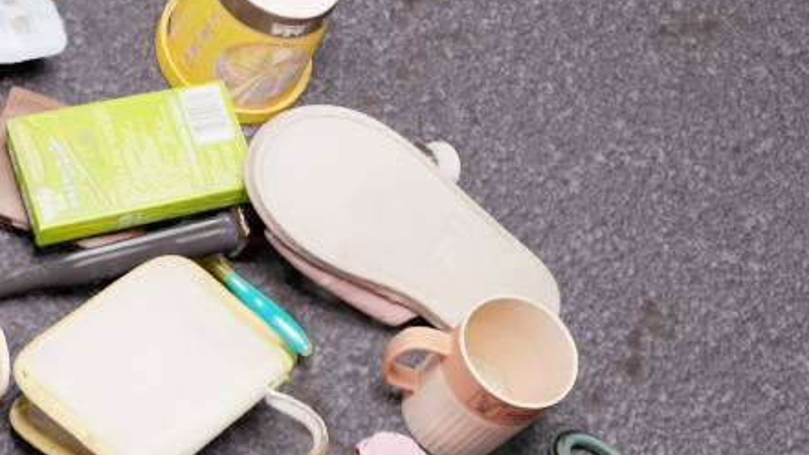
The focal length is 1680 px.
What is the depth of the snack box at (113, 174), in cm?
113.4
